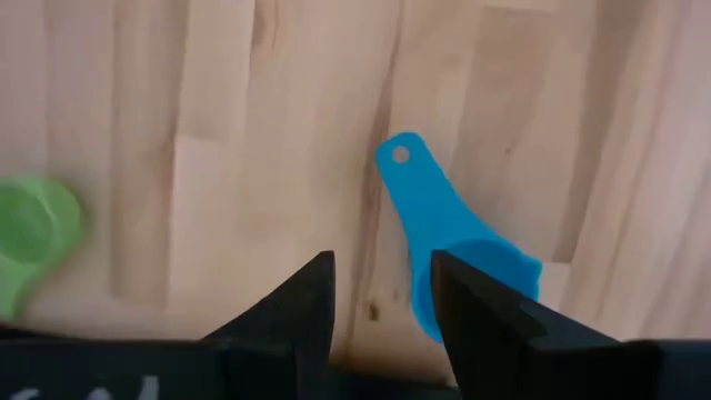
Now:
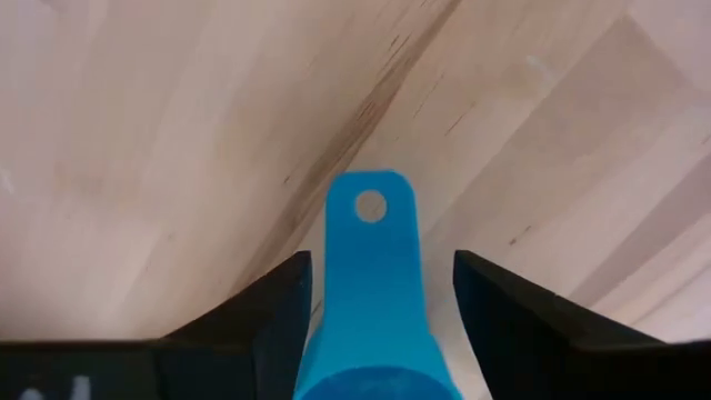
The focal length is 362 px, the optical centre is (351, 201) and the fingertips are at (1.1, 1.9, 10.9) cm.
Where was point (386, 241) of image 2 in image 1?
[416, 172]
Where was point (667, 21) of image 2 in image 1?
out of view
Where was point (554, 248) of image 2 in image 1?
[539, 144]
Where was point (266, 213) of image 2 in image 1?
[352, 203]
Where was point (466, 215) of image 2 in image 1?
[466, 144]
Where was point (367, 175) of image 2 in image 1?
[392, 139]
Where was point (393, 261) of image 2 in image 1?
[426, 184]
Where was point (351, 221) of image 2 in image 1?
[393, 165]
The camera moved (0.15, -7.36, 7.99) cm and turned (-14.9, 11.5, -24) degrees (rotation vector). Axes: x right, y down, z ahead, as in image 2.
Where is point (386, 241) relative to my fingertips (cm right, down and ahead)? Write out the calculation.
In image 1: (416, 172)
Lens distortion: small
Corrected for the turn = (416, 172) rotated by (14.9, -11.5, 24) degrees = (372, 92)
Shift in y = 92 - 241 = -149 px
Pixels from centre = 92 - 201 = -109 px
Depth = (focal length * move down - pixels from centre * move ahead) / shift = (362 * (-7.36) - (-109) * 7.99) / (-149) = (-2664.32 - (-870.91)) / (-149) = -1793.41 / (-149) = 12.0 cm
Right of the camera = (x - centre x) * depth / focal length = (386 - 351) * 12.0 / 362 = 1.2 cm
Down from the camera = (y - centre y) * depth / focal length = (241 - 201) * 12.0 / 362 = 1.3 cm
From the fingertips = (right, down, depth) - fingertips = (1.2, 1.3, 12.0) - (1.1, 1.9, 10.9) = (0.1, -0.6, 1.1) cm
Between the fingers? maybe
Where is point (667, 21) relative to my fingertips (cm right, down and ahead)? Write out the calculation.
In image 1: out of view, so can't triangulate
Depth ~ 11.9 cm
Right of the camera = (x - centre x) * depth / focal length = (667 - 351) * 11.9 / 362 = 10.4 cm
Down from the camera = (y - centre y) * depth / focal length = (21 - 201) * 11.9 / 362 = -5.9 cm
From the fingertips = (right, down, depth) - fingertips = (10.4, -5.9, 11.9) - (1.1, 1.9, 10.9) = (9.3, -7.8, 1.0) cm
Between the fingers? no
